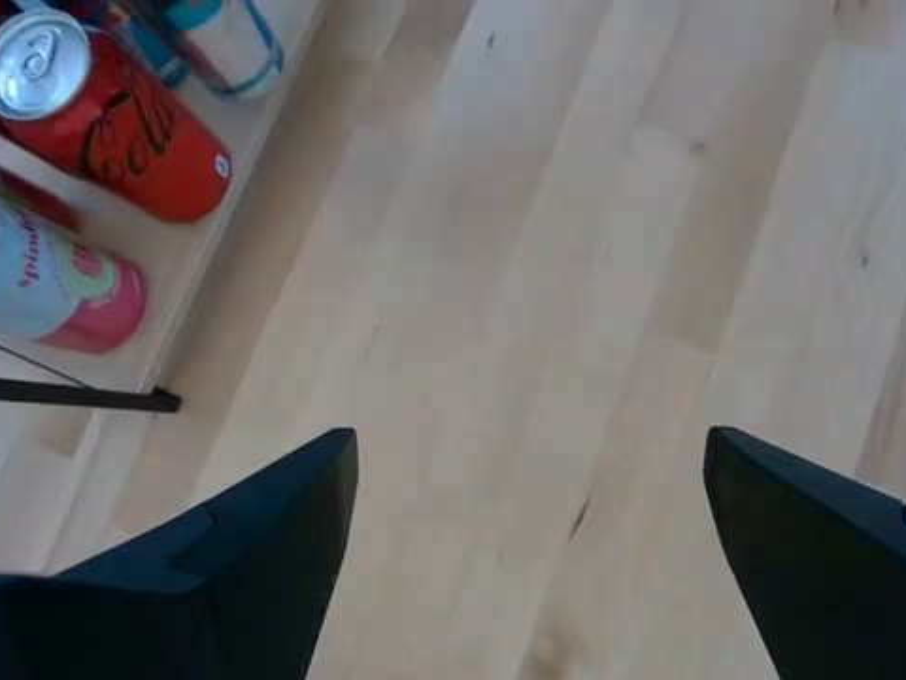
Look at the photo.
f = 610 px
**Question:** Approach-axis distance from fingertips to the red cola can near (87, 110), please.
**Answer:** approx. 19.7 cm

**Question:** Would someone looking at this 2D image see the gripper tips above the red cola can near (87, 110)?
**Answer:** no

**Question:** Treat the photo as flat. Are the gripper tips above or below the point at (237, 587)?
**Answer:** above

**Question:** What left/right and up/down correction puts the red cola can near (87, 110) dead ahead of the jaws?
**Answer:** 18.3 cm to the left, 6.2 cm up

